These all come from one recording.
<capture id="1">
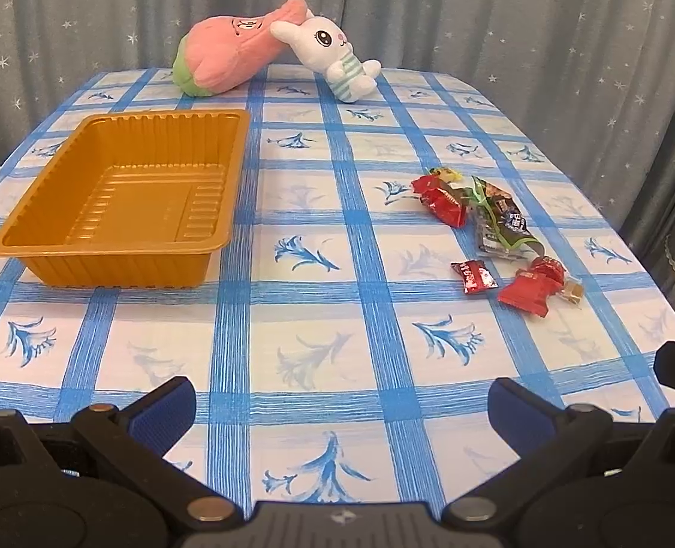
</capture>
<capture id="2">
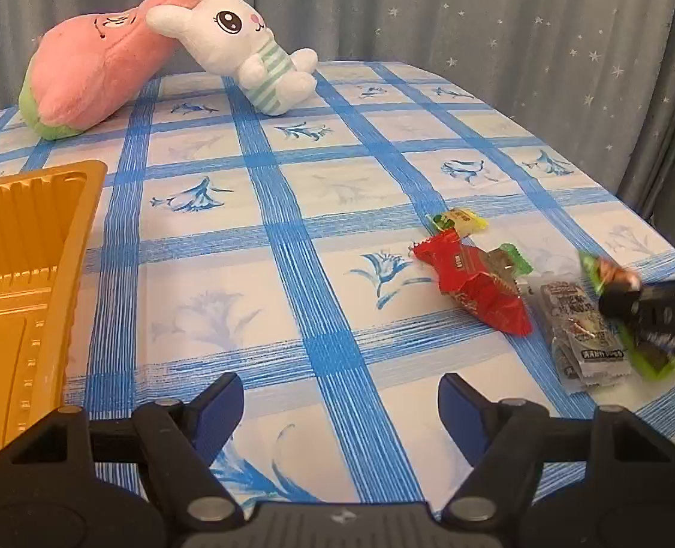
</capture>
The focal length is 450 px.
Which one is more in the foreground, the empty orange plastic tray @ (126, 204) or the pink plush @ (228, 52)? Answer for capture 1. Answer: The empty orange plastic tray is the nearer one.
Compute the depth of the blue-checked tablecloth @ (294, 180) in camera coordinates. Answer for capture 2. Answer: It's roughly 365 mm from the lens.
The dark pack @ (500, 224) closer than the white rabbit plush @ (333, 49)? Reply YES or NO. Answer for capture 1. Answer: YES
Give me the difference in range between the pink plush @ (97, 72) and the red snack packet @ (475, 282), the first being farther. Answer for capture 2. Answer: Just about 132 mm.
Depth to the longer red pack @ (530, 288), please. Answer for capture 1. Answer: Depth: 379 mm.
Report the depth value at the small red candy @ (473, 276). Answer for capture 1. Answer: It's 396 mm away.
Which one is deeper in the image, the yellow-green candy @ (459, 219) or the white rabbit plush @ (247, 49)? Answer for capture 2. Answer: I think the white rabbit plush.
